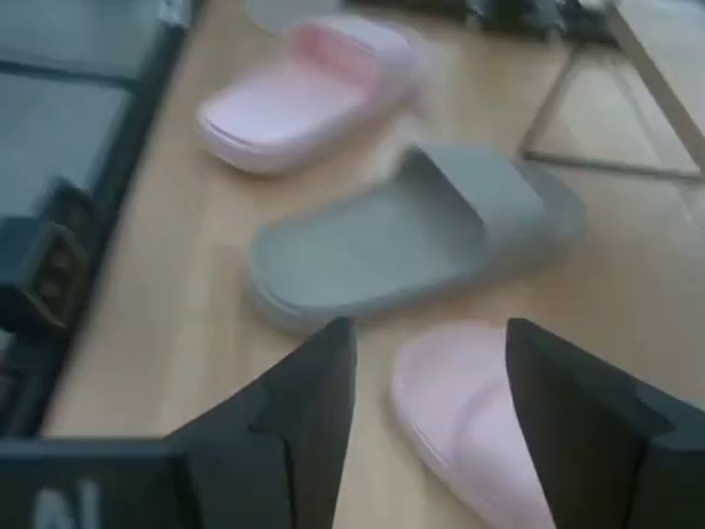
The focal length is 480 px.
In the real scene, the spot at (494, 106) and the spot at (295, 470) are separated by forty-eight centimetres, point to point.
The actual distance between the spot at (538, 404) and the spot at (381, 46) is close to thirty-seven centimetres.
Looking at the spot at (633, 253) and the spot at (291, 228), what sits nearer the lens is the spot at (291, 228).
